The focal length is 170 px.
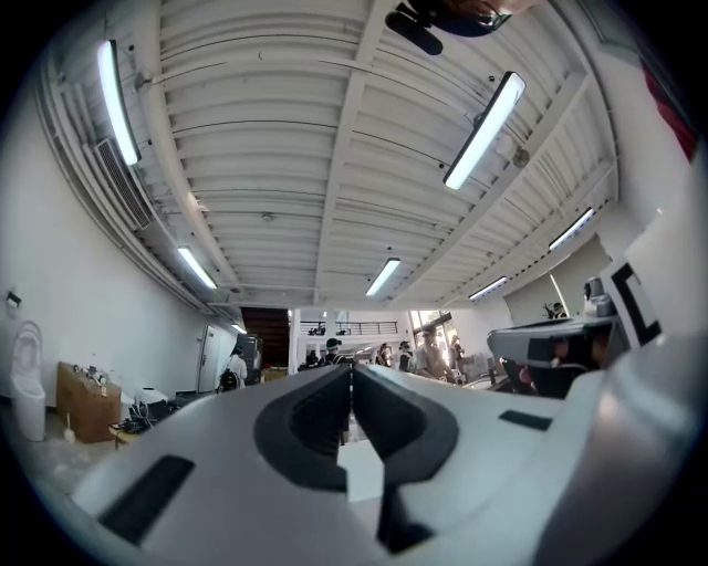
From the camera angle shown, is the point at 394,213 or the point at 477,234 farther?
the point at 477,234

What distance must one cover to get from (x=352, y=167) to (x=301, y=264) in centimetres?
178.9

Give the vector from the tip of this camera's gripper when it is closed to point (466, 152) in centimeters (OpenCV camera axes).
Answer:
(93.8, -113.8, 89.7)

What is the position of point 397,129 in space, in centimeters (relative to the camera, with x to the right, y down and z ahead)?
(39.4, -131.7, 111.0)

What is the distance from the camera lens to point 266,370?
3006 mm

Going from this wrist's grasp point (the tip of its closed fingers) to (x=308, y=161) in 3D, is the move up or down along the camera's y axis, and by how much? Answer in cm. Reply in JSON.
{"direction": "up", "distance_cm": 117.9}

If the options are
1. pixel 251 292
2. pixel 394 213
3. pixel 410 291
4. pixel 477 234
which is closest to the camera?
pixel 394 213

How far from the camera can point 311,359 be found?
3.606 meters

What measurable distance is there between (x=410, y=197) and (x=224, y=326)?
6.266 meters

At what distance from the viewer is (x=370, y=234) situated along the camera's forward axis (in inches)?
88.95

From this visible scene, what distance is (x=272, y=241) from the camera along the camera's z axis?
2.200 metres

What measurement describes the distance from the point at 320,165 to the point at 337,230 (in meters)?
0.889

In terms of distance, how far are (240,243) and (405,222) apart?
235.0cm

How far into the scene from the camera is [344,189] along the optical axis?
1630mm

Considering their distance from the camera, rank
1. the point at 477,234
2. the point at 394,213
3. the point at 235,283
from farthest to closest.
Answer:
the point at 235,283 > the point at 477,234 > the point at 394,213

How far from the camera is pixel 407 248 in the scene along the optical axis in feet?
8.427

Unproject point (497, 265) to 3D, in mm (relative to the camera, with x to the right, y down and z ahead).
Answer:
(3312, -383, 3092)

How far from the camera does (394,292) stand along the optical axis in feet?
12.856

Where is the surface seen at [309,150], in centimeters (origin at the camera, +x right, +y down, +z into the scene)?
(-38.1, -118.0, 123.9)

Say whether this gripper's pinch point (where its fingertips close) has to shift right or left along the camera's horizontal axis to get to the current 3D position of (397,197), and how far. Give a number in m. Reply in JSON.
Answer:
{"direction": "right", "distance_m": 0.513}

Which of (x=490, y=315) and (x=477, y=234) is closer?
(x=477, y=234)

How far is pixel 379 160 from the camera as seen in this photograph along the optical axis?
137.1cm

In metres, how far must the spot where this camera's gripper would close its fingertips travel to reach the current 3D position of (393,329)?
6.473

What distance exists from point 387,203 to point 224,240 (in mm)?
2303

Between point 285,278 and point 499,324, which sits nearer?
point 285,278

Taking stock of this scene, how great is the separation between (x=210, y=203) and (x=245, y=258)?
108.3cm

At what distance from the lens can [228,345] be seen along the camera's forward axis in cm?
482.8
